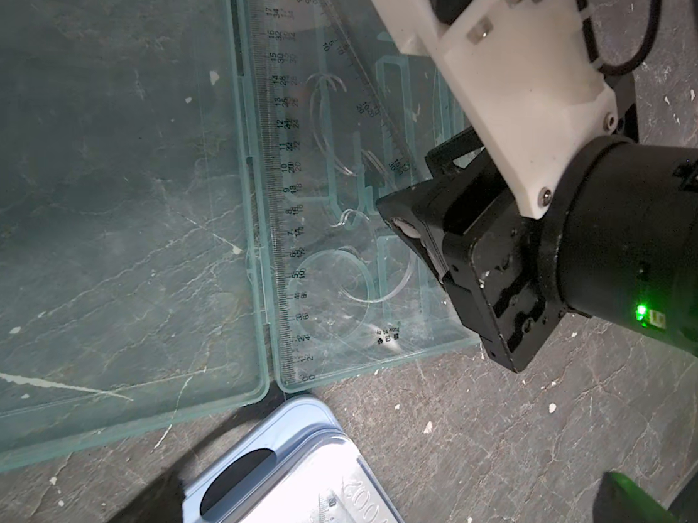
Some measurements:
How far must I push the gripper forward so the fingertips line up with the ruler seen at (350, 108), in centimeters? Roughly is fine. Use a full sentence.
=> The forward offset of the ruler seen at (350, 108) from the gripper's fingertips along the gripper's axis is 18 centimeters.
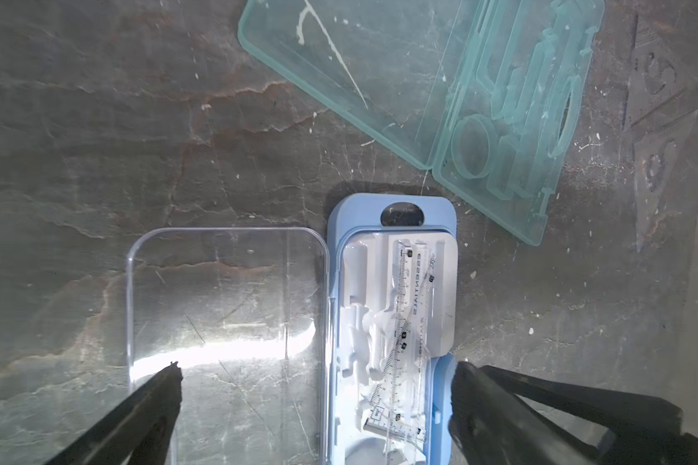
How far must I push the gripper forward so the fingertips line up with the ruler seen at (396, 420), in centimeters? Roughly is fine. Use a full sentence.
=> The forward offset of the ruler seen at (396, 420) from the gripper's fingertips along the gripper's axis is 5 centimeters.
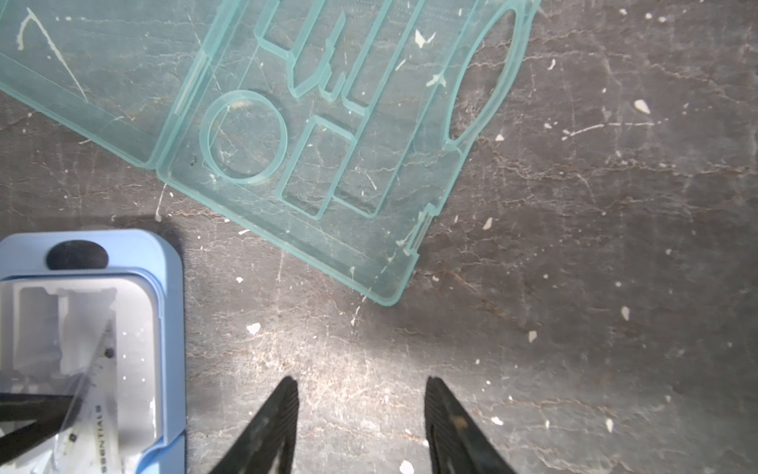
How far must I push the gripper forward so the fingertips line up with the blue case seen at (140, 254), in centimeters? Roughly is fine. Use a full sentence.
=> The forward offset of the blue case seen at (140, 254) from the gripper's fingertips along the gripper's axis is 6 centimeters.
